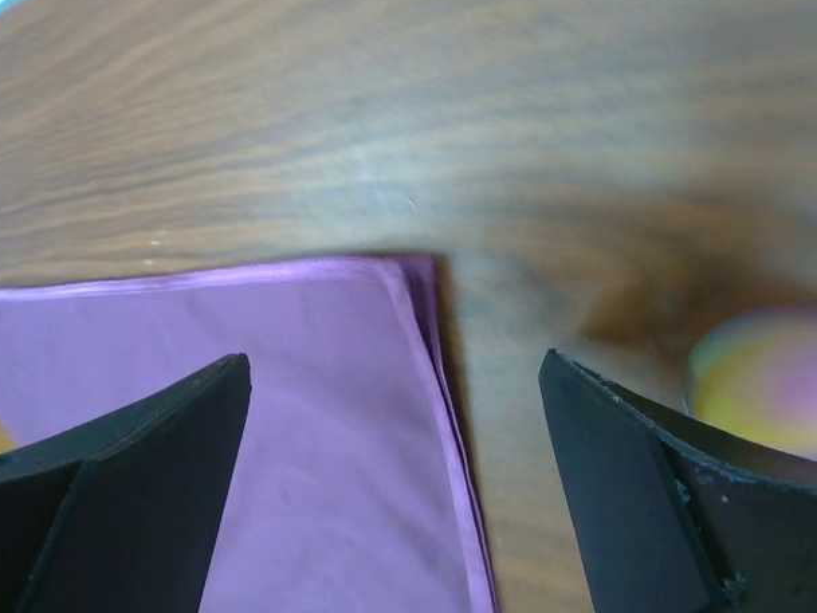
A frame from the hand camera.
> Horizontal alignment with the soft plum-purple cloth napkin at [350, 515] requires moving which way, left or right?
Left
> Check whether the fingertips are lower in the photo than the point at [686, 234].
Yes
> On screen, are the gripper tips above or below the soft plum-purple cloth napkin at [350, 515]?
Above
